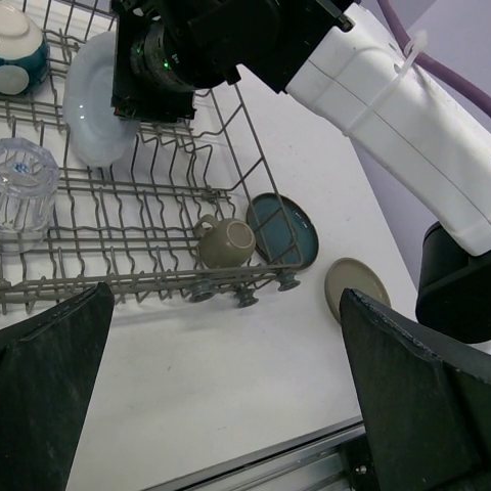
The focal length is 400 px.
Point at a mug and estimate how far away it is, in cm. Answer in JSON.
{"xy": [227, 244], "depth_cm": 50.2}
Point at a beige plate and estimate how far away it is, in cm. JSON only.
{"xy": [348, 273], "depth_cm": 68.8}
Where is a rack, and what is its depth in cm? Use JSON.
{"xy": [125, 217], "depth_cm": 50.9}
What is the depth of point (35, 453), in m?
0.096
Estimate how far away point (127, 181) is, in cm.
53.8
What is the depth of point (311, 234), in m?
0.679
